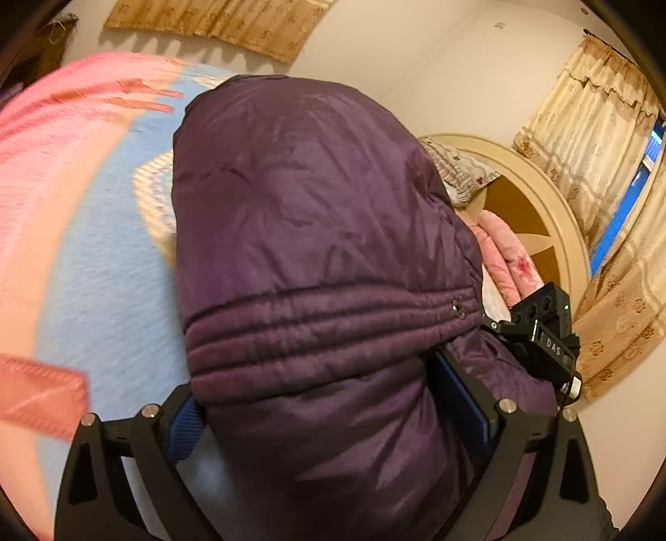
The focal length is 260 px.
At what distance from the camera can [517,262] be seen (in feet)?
2.42

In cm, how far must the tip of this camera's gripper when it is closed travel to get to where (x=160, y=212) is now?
18.9

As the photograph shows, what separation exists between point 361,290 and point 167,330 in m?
0.13

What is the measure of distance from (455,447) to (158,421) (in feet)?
0.36

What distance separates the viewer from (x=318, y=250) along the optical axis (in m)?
0.08

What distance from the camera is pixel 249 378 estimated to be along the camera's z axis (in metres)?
0.07

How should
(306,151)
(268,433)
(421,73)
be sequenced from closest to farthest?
(268,433), (306,151), (421,73)

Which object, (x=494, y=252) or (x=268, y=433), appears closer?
(x=268, y=433)

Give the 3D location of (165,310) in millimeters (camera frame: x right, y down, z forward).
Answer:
(-110, 17, 151)

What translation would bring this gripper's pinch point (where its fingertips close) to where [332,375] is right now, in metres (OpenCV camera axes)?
(0.002, -0.008, -0.057)

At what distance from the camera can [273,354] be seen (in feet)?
0.23

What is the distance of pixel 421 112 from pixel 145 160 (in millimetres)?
2118

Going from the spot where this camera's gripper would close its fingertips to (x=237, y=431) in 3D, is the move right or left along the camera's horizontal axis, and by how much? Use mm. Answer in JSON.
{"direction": "left", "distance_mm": 29}

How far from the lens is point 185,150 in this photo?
10.6 cm

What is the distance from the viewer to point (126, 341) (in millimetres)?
123

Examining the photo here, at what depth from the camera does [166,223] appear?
7.39 inches

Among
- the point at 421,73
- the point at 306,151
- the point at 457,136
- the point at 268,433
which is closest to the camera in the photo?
the point at 268,433

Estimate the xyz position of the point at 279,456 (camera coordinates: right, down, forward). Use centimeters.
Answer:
(-1.5, 5.5, 6.9)

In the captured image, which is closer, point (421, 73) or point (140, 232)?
point (140, 232)

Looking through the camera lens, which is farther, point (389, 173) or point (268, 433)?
point (389, 173)

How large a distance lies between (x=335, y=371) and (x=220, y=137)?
0.11 meters

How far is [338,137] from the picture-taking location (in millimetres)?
98

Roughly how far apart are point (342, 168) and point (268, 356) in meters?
0.07

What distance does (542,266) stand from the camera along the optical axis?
3.040 ft

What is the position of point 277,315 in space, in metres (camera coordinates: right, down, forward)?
(-0.015, 0.009, 0.074)

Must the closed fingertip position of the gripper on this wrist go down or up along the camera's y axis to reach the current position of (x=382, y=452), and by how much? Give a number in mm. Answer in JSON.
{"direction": "down", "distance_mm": 21}

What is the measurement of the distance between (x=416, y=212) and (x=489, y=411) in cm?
8.7
